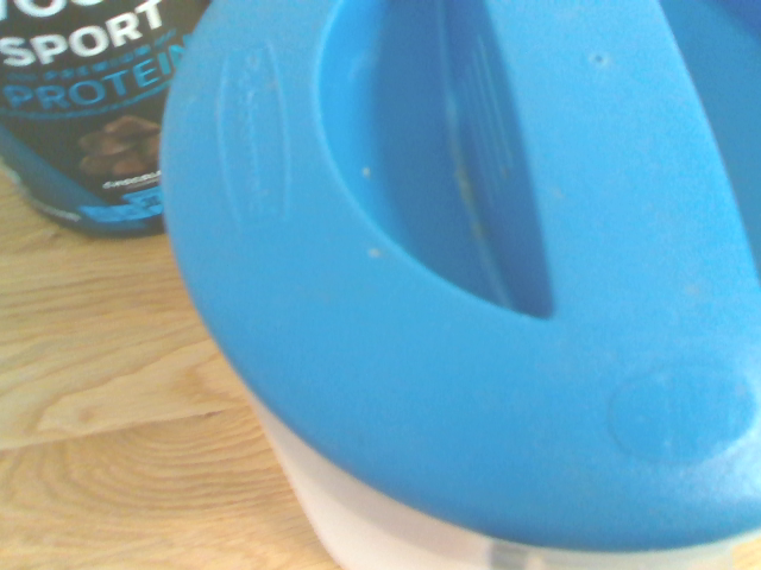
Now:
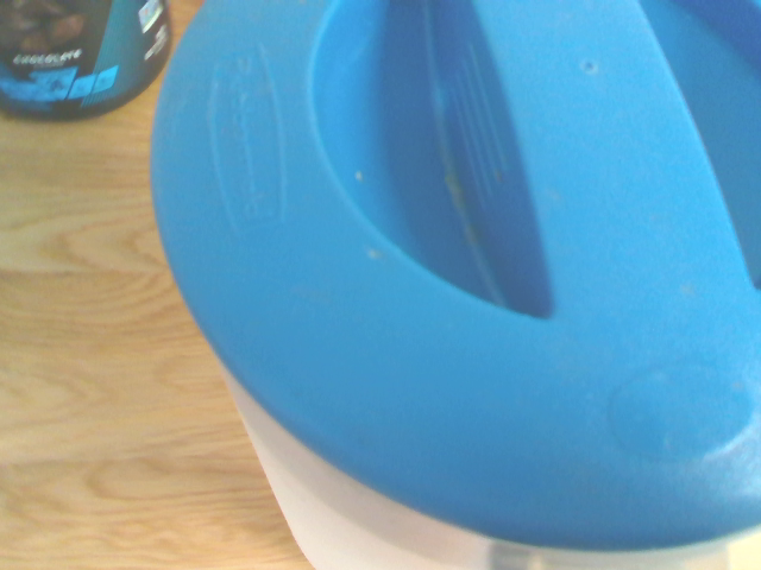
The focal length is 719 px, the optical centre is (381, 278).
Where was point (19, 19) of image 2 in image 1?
[112, 143]
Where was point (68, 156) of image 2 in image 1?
[170, 273]
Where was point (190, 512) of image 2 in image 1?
out of view
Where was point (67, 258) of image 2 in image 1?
[200, 397]
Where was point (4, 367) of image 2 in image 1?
[164, 544]
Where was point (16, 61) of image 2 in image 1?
[106, 185]
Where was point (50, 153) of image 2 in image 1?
[150, 273]
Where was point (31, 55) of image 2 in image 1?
[125, 177]
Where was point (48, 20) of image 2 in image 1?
[143, 139]
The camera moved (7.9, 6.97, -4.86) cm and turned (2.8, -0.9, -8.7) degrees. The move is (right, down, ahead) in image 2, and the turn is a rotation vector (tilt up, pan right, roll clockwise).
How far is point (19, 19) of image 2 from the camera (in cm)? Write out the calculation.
In image 1: (112, 143)
Lens distortion: small
Without the rotation = (112, 143) rotated by (-2.8, 0.9, 8.7) degrees = (148, 142)
Shift in x = 148 − 19 = 129 px
Pixels from centre = 148 − 381 = -233 px
Depth = (focal length × move right − pixels from centre × move ahead) ÷ shift = (719 × 7.9 − (-233) × (-4.86)) ÷ 129 = (5680.1 − 1132.38) ÷ 129 = 4547.72 ÷ 129 = 35.3 cm
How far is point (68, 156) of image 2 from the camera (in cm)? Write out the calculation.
In image 1: (170, 273)
Lens distortion: small
Without the rotation = (170, 273) rotated by (-2.8, 0.9, 8.7) degrees = (183, 277)
Shift in y = 277 − 156 = 121 px
Pixels from centre = 277 − 278 = -1 px
Depth = (focal length × move down − pixels from centre × move ahead) ÷ shift = (719 × 6.97 − (-1) × (-4.86)) ÷ 121 = (5011.43 − 4.86) ÷ 121 = 5006.57 ÷ 121 = 41.4 cm
